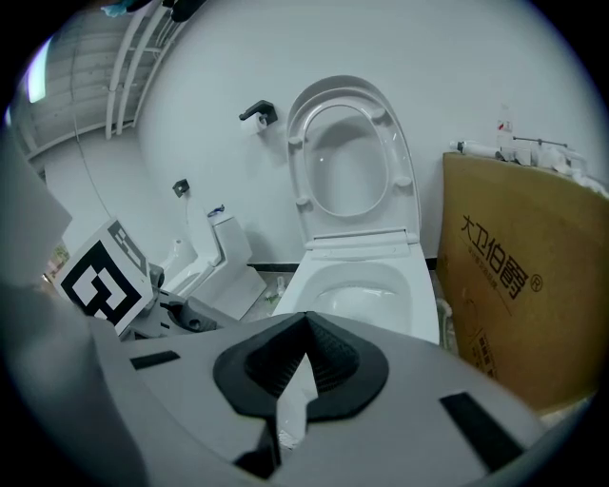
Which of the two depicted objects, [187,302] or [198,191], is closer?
[187,302]

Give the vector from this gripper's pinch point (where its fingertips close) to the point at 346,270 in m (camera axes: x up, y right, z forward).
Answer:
(-0.037, 0.133, 0.328)

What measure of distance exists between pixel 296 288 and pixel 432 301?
324 mm

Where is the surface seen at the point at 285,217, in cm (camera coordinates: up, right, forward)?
(16.2, -13.5, 92.4)

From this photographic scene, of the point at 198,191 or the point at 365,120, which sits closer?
the point at 365,120

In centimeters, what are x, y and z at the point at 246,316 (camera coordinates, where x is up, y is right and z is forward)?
(-52.7, -42.2, 90.9)

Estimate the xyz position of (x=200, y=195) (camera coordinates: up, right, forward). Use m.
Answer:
(0.437, -0.996, 1.133)

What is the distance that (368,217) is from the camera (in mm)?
407

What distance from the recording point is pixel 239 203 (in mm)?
1007

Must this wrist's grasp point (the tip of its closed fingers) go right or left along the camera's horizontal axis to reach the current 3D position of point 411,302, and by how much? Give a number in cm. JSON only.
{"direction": "right", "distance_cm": 21.5}

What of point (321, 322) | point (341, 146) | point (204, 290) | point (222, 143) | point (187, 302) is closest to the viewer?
point (321, 322)

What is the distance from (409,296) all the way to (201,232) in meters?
1.06

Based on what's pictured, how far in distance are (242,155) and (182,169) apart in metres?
0.86

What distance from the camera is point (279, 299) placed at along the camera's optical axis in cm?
96.1

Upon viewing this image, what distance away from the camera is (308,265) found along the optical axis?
0.46m

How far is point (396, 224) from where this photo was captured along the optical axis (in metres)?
0.39

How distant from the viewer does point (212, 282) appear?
72.7 cm

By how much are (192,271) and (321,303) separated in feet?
2.93

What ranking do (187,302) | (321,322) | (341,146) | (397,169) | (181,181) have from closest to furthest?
(321,322), (187,302), (397,169), (341,146), (181,181)

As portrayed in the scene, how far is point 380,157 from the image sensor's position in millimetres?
367

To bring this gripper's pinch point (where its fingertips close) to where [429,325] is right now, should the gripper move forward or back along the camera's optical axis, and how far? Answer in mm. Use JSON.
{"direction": "forward", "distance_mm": 75}

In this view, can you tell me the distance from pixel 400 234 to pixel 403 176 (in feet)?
0.55

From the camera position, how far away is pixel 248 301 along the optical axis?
0.96m

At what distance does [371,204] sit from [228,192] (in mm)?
1020

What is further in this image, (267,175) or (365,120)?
(267,175)

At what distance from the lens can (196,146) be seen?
0.87 metres

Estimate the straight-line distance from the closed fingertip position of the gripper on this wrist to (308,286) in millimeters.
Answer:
303
